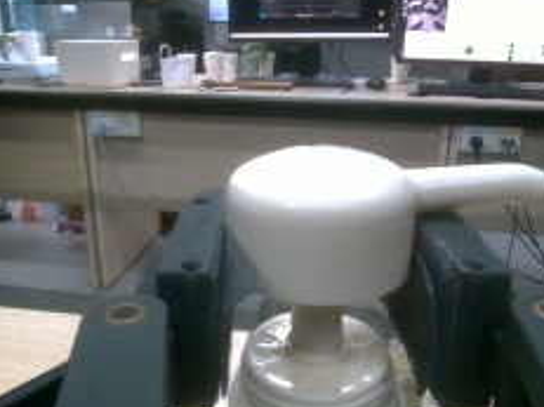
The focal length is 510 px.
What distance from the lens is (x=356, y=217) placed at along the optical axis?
78 mm

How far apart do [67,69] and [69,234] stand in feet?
3.116

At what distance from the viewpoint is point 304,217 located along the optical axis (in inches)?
3.07

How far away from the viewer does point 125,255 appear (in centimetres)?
198.1

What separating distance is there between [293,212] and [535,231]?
174.2cm

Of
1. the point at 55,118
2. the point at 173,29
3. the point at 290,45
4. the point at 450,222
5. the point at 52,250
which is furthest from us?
the point at 173,29

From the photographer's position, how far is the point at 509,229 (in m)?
1.610

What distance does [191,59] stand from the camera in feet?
5.939

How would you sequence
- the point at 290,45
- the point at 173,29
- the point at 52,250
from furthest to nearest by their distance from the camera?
the point at 173,29 > the point at 52,250 > the point at 290,45

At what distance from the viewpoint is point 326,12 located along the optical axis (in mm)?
1810

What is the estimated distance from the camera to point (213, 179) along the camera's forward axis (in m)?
1.722

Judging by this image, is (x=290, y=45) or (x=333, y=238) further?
(x=290, y=45)

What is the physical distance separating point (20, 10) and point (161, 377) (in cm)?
561.6

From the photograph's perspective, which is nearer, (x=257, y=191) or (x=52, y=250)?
(x=257, y=191)

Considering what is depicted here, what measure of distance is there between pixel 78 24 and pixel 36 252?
3.356 meters

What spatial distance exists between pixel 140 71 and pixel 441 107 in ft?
3.570

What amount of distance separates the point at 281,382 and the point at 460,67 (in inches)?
72.25

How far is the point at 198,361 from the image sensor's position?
7.6 cm

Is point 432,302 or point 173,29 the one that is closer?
point 432,302

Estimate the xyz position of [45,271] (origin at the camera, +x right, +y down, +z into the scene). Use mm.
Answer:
(-891, 269, 2006)

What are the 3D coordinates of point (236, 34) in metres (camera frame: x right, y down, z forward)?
(-0.131, -0.626, 1.873)

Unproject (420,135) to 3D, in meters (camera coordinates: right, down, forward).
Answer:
(0.457, -0.211, 1.581)

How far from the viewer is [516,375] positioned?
0.230 feet
